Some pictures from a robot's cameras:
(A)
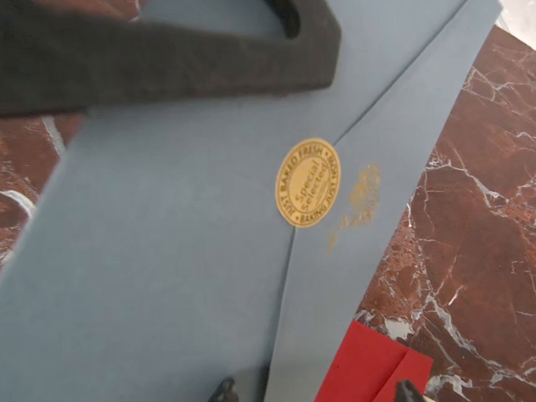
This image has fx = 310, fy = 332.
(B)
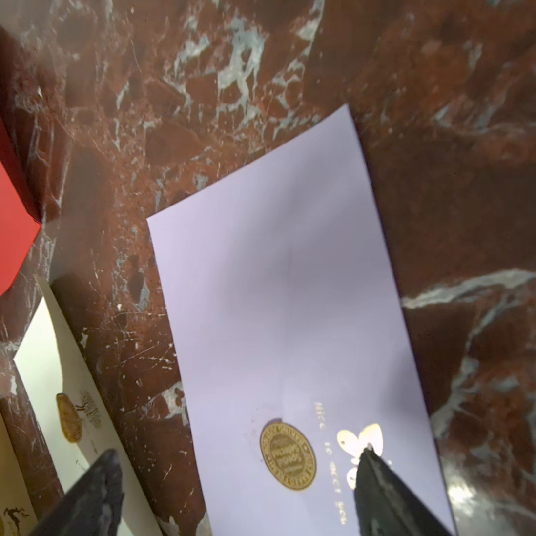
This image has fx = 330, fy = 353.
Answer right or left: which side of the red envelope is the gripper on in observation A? Left
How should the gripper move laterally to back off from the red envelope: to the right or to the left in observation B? Right
